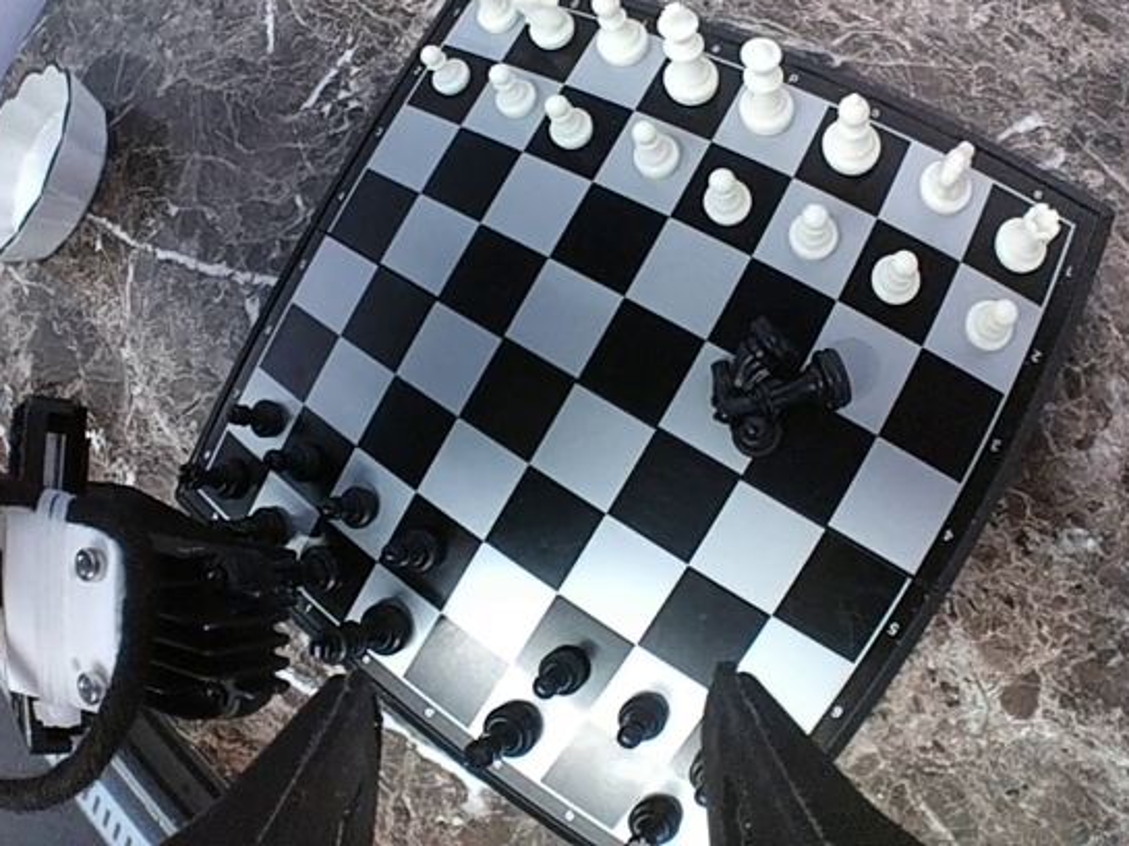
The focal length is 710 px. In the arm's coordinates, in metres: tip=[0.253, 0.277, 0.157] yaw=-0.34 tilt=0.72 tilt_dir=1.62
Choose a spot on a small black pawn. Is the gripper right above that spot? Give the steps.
Small black pawn: pixel (655, 820)
Going straight down, the gripper lands at: (674, 592)
Offset right in the picture ~ -0.004 m
Offset up in the picture ~ -0.078 m
Picture right, in the arm's axes = (cos(yaw), sin(yaw)) = (cos(-0.34), sin(-0.34)) = (0.943, -0.333)
Picture up, in the arm's axes = (-sin(yaw), cos(yaw)) = (0.333, 0.943)
Move = offset right * picture right + offset up * picture up = -0.004 * (0.943, -0.333) + (-0.078) * (0.333, 0.943) = (-0.030, -0.072) m
Goal = tip + move = (0.253, 0.277) + (-0.030, -0.072) = (0.223, 0.205) m
Length of the move = sqrt((-0.030)**2 + (-0.072)**2) = 0.078 m
Lined up (within 0.02 m)? 0.078 >= 0.02, so no
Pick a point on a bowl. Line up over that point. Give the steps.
Bowl: pixel (63, 171)
Going straight down, the gripper lands at: (674, 592)
Offset right in the picture ~ -0.336 m
Offset up in the picture ~ 0.210 m
Picture right, in the arm's axes = (cos(yaw), sin(yaw)) = (cos(-0.34), sin(-0.34)) = (0.943, -0.333)
Picture up, in the arm's axes = (-sin(yaw), cos(yaw)) = (0.333, 0.943)
Move = offset right * picture right + offset up * picture up = -0.336 * (0.943, -0.333) + 0.210 * (0.333, 0.943) = (-0.247, 0.310) m
Goal = tip + move = (0.253, 0.277) + (-0.247, 0.310) = (0.006, 0.587) m
Length of the move = sqrt((-0.247)**2 + 0.310**2) = 0.396 m
Lined up before the move (within 0.02 m)? 0.396 >= 0.02, so no
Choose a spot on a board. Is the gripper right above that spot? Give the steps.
Board: pixel (496, 326)
Going straight down, the gripper lands at: (674, 592)
Offset right in the picture ~ -0.060 m
Offset up in the picture ~ 0.091 m
Picture right, in the arm's axes = (cos(yaw), sin(yaw)) = (cos(-0.34), sin(-0.34)) = (0.943, -0.333)
Picture up, in the arm's axes = (-sin(yaw), cos(yaw)) = (0.333, 0.943)
Move = offset right * picture right + offset up * picture up = -0.060 * (0.943, -0.333) + 0.091 * (0.333, 0.943) = (-0.026, 0.106) m
Goal = tip + move = (0.253, 0.277) + (-0.026, 0.106) = (0.227, 0.383) m
Length of the move = sqrt((-0.026)**2 + 0.106**2) = 0.109 m
Lined up (within 0.02 m)? 0.109 >= 0.02, so no
